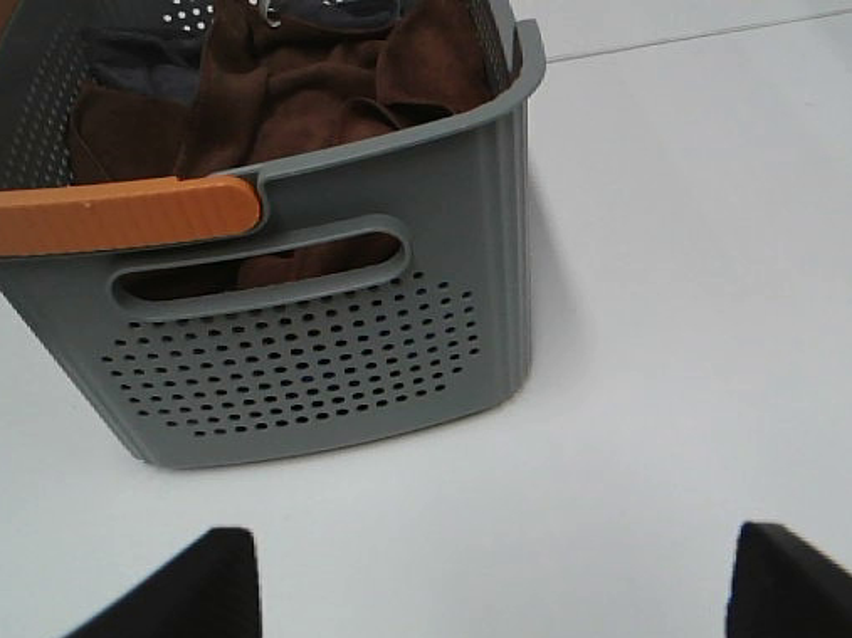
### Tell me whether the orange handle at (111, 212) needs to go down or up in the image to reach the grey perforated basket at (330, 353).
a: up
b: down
b

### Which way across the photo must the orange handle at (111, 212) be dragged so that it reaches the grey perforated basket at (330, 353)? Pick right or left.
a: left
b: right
b

